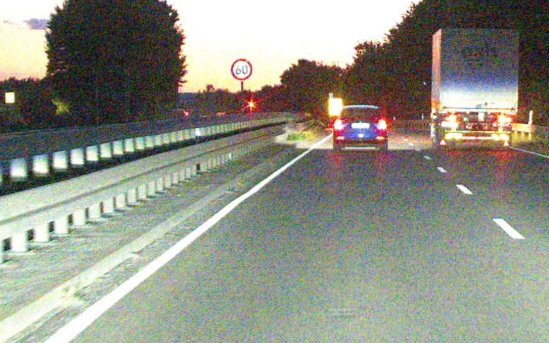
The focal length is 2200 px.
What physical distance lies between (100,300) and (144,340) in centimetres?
278

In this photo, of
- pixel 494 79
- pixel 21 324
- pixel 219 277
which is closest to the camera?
pixel 21 324

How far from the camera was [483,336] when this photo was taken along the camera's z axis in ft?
47.7

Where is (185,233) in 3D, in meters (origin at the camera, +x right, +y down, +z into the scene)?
(-1.01, 0.70, 25.16)

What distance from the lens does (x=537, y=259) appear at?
2174cm

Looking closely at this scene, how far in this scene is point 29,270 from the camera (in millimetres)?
18154

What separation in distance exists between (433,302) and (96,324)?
3120 millimetres

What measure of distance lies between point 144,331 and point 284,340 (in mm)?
993

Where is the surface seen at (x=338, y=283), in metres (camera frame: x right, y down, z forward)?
(0.55, 0.95, 18.81)

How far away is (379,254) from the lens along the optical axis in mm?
22437

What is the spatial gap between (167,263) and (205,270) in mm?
1033

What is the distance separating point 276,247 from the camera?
77.3 feet

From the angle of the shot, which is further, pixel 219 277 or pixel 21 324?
pixel 219 277

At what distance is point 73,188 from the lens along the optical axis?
20.6 meters

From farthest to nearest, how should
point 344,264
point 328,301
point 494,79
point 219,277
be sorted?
point 494,79 > point 344,264 > point 219,277 > point 328,301

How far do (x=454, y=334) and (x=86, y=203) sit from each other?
590cm

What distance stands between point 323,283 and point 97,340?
4.83 m

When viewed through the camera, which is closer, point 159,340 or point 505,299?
point 159,340

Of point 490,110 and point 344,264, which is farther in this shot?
point 490,110

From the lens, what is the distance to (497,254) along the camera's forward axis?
73.6 ft

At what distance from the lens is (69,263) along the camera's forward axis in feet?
63.5

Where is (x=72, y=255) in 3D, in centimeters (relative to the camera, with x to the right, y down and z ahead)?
(-184, 77, 2025)

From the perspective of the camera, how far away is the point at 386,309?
1643 centimetres
